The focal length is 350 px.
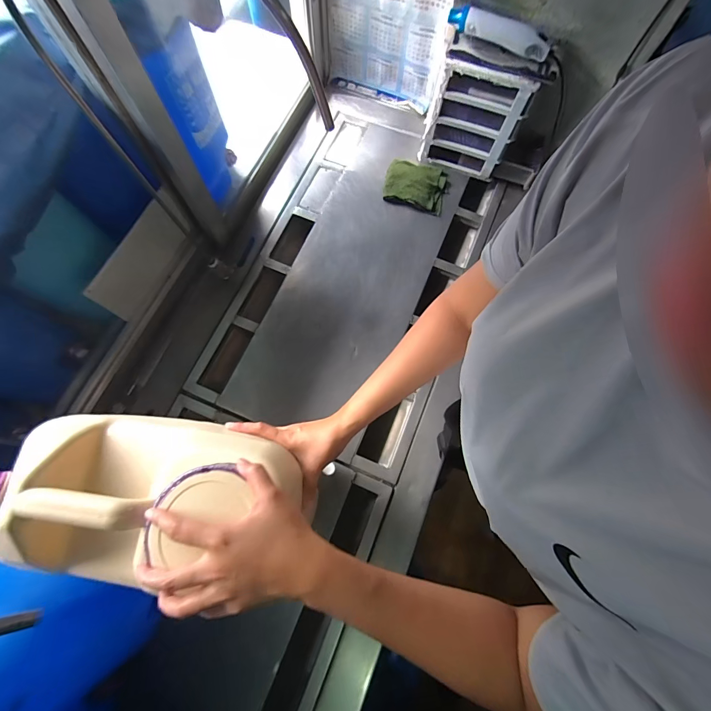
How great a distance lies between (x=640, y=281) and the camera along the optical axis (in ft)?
0.659

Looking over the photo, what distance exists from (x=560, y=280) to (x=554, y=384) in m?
0.074

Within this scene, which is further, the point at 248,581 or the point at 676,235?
the point at 248,581

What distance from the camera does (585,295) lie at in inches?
8.84

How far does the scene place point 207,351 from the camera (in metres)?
0.819

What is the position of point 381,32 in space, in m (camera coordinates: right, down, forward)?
(0.069, -0.873, 0.948)

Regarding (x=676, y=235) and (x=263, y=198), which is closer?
(x=676, y=235)

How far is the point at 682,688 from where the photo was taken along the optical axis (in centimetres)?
17.0

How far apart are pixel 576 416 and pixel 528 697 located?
0.249 metres

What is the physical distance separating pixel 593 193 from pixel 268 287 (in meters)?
0.743

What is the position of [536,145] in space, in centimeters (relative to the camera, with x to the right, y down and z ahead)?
(47.6, -55.5, 92.4)

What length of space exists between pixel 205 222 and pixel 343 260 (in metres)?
0.332

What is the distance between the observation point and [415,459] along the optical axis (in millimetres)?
763

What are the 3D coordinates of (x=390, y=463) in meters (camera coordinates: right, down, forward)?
(0.077, 0.236, 0.761)

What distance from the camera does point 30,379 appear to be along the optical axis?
68.3cm

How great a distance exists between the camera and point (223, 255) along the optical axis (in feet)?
2.825

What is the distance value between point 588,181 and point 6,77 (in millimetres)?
758

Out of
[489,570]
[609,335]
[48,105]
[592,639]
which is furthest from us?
[489,570]

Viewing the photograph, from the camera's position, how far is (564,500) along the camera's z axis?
0.753 feet

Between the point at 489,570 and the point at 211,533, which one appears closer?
the point at 211,533

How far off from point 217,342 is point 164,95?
482 millimetres

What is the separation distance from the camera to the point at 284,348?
821 millimetres

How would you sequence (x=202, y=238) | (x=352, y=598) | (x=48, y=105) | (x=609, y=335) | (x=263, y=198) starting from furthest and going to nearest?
(x=263, y=198) → (x=202, y=238) → (x=48, y=105) → (x=352, y=598) → (x=609, y=335)
